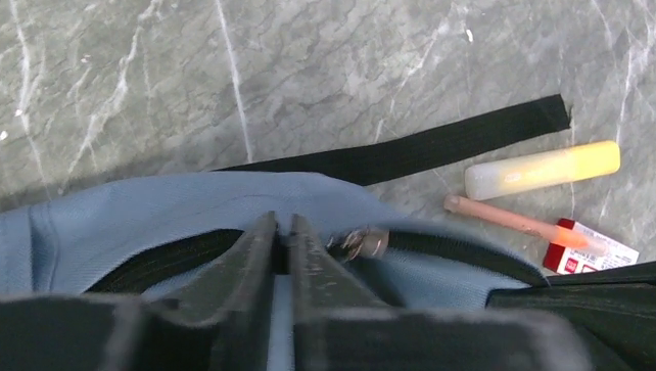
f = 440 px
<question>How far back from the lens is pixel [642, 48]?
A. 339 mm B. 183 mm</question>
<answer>A.</answer>
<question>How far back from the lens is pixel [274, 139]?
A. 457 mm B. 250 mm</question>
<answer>B.</answer>
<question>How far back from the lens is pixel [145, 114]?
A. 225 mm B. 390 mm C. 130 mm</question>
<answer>A.</answer>
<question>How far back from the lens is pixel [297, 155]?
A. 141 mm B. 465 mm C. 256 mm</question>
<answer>C.</answer>
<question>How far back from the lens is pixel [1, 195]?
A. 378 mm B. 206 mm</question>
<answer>B.</answer>
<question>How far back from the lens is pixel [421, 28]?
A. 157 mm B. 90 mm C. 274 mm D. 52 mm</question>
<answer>C.</answer>
